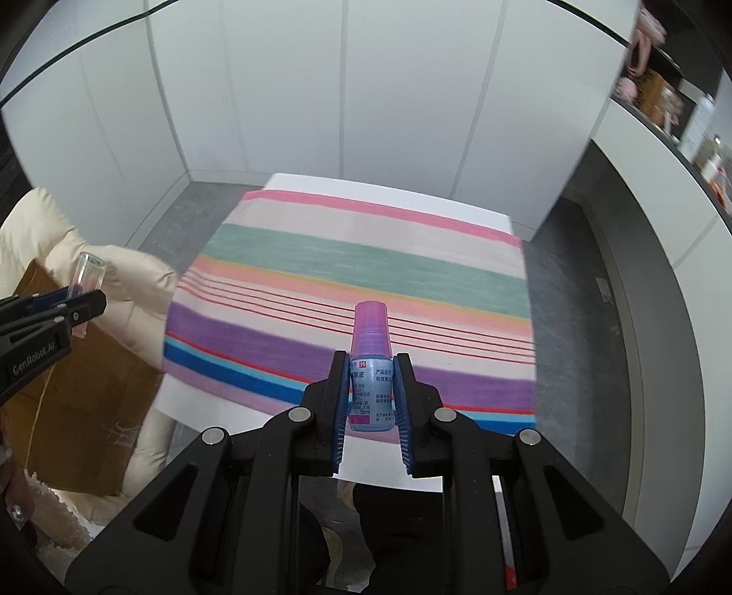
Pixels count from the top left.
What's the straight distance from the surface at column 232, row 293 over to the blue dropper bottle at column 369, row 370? Roughly 380 millimeters in a straight line.
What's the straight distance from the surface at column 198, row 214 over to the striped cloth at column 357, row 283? Roughly 1114 millimeters in a straight line.
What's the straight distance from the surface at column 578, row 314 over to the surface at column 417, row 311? Roughly 1005 millimeters in a straight line.
